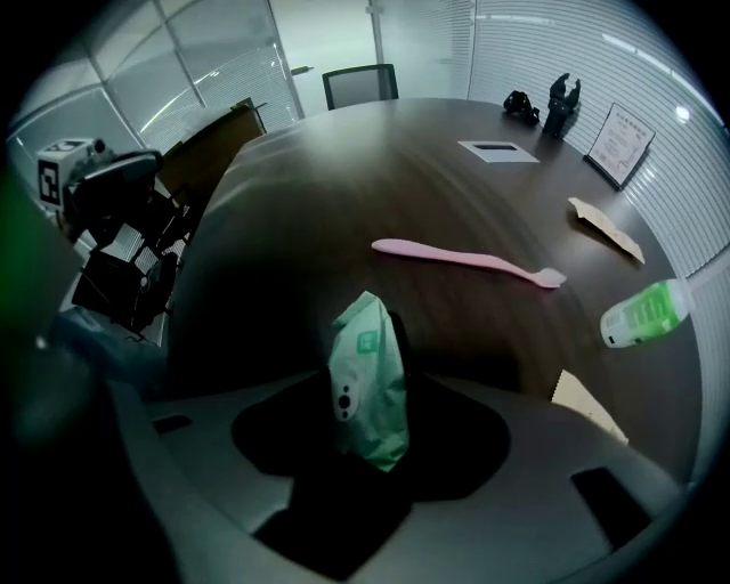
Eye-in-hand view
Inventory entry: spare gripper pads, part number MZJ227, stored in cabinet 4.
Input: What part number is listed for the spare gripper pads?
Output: The part number listed for the spare gripper pads is MZJ227.
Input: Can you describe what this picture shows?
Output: A wide-angle view of a dark meeting-room table with a pink toothbrush, a green and white bottle, a green packet held near the camera and a few other items, with glass walls and blinds behind.
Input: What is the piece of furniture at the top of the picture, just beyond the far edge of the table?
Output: A chair.
Input: Work out how far the pink toothbrush at [468, 257] is from pixel [463, 232]. Give it in m. Tell me briefly.
Output: Just about 0.039 metres.
Input: i need the depth for pixel [375, 128]
Give it in m. Tell me briefly.
Output: Close to 0.388 metres.
Input: Depth estimate for pixel [475, 323], please. Give it in m. Answer in a sentence.
Output: The camera is 0.127 metres from pixel [475, 323].
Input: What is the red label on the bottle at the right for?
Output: The bottle's label is green, not red.
Input: Hey, which is nearer the camera, pixel [468, 346] or the pink toothbrush at [468, 257]? Answer in a sentence.
Output: Pixel [468, 346] is closest.
